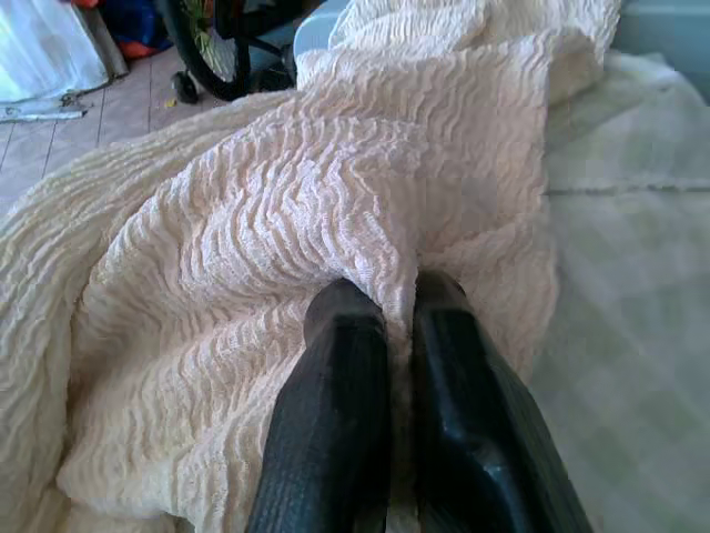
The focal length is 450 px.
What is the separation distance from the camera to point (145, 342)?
110mm

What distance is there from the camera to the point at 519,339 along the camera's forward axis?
0.098m

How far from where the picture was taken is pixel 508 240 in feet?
0.341

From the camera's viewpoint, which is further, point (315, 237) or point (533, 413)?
point (315, 237)

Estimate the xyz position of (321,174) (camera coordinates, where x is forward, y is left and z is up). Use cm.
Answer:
(9.7, 0.7, 1.8)

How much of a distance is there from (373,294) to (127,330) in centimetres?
7.1

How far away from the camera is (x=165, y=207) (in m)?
0.111

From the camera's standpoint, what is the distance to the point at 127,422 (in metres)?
0.097

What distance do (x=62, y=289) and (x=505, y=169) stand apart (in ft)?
0.388

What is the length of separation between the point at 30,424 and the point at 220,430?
1.94 inches

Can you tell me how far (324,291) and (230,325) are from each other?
36 mm

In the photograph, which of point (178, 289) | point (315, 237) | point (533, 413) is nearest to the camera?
point (533, 413)

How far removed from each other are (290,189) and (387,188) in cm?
2.1

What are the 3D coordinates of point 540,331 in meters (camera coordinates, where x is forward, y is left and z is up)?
(0.108, -0.045, -0.017)

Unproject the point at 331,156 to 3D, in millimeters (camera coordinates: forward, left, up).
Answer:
(104, 5, 24)

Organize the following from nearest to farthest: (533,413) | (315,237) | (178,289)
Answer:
(533,413)
(315,237)
(178,289)

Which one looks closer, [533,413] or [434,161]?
[533,413]

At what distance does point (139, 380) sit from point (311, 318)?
0.180ft

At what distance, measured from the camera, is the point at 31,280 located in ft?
0.360

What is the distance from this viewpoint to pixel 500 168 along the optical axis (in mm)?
120

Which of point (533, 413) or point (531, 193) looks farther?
point (531, 193)

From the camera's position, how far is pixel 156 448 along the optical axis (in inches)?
3.58

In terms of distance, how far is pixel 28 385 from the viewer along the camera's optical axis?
0.345 feet
